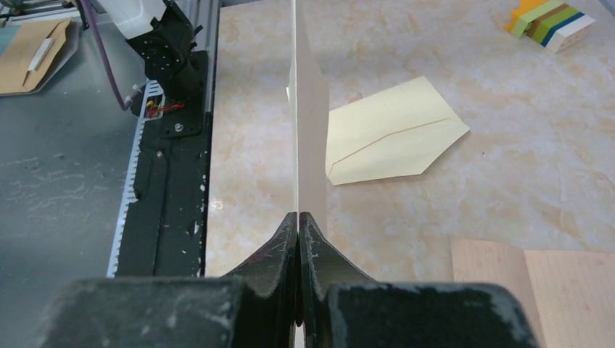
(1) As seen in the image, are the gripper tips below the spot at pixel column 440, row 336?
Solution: No
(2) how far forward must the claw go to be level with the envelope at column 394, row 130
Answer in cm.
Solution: Approx. 27.8 centimetres
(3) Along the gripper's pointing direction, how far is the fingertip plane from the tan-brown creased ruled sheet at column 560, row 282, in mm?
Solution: Approx. 52 millimetres
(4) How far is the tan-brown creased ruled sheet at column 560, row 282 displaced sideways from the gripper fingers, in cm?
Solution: 28.8 centimetres to the right
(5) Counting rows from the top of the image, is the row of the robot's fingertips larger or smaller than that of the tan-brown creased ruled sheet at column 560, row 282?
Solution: Smaller
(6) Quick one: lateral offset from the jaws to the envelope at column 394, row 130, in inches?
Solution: 5.3 inches to the right
